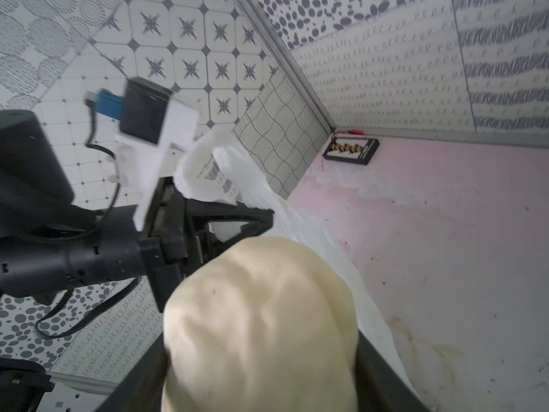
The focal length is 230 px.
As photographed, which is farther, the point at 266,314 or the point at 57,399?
the point at 57,399

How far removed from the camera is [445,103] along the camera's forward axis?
490mm

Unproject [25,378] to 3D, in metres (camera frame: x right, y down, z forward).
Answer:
(-0.334, 0.216, 0.284)

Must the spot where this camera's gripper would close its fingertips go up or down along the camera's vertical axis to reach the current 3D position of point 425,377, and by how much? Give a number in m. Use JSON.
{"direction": "down", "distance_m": 0.176}

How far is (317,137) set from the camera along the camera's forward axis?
2.653ft

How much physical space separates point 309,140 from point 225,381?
2.572 feet

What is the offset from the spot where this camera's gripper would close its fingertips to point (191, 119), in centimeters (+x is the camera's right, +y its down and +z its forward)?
(-4.5, -10.0, 4.5)

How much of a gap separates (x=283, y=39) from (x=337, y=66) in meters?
0.164

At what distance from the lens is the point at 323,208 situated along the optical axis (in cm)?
62.5

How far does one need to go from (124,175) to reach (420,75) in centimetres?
54.6

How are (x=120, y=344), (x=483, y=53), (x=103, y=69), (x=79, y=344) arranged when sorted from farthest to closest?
1. (x=120, y=344)
2. (x=79, y=344)
3. (x=103, y=69)
4. (x=483, y=53)

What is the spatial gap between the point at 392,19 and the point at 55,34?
2.037 ft

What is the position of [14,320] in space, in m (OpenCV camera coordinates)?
(-0.603, 0.248, 0.485)

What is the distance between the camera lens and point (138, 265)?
0.548 feet

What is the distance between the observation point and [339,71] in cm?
58.6

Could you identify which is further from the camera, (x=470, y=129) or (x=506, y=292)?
(x=470, y=129)

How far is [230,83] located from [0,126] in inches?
21.92

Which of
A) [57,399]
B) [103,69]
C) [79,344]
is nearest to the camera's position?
[57,399]

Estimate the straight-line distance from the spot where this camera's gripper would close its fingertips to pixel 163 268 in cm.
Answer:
8.6

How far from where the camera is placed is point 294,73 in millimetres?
673

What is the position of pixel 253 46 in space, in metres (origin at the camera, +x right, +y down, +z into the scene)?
(-0.059, -0.400, 0.608)

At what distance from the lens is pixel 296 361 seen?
6.8cm

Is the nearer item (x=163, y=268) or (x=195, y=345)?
(x=195, y=345)

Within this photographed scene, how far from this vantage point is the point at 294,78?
2.211 feet

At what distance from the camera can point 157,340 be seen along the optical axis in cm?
7.9

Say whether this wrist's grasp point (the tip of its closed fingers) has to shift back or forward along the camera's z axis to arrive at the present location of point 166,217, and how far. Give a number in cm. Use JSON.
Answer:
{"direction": "forward", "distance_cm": 6.6}
